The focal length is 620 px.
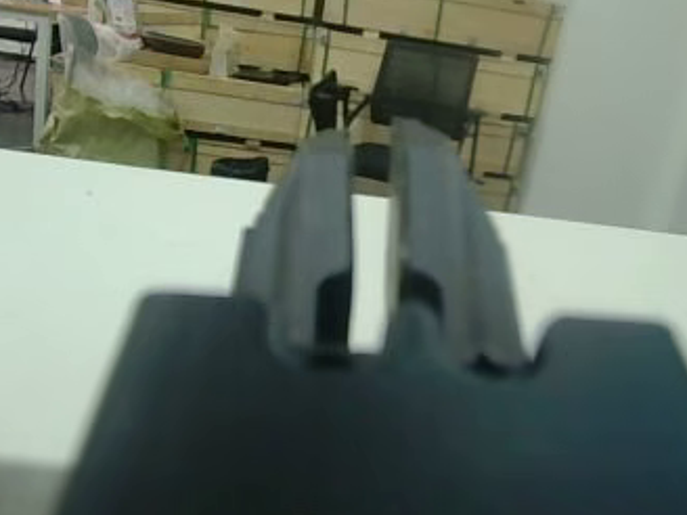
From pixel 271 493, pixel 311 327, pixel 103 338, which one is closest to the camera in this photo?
pixel 271 493

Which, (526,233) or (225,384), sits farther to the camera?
(526,233)

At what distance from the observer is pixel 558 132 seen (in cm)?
258.9

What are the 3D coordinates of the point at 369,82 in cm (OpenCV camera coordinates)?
(12.3, -82.6, 284.4)

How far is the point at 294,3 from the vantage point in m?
2.735

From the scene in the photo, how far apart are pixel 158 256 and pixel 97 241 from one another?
50mm

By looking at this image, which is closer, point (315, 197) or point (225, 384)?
point (225, 384)

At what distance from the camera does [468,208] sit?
90 mm

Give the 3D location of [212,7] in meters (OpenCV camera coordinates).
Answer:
(-0.605, -1.154, 2.768)

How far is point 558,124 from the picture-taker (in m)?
2.584

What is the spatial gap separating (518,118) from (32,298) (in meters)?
2.627

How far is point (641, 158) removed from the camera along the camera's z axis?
254.7 cm

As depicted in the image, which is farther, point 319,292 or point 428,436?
point 319,292

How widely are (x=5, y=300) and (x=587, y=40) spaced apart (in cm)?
254.6

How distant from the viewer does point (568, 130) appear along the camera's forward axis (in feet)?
8.431

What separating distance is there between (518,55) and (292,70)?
3.433ft

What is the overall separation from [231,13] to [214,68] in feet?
0.860

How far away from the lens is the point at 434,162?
98 millimetres

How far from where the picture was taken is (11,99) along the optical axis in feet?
13.781

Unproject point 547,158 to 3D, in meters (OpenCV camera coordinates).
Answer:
(0.893, -0.434, 2.634)

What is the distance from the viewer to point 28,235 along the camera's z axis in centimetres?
45.6

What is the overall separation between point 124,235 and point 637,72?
2.504 m

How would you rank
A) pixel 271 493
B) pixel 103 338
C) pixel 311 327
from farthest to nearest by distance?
pixel 103 338, pixel 311 327, pixel 271 493
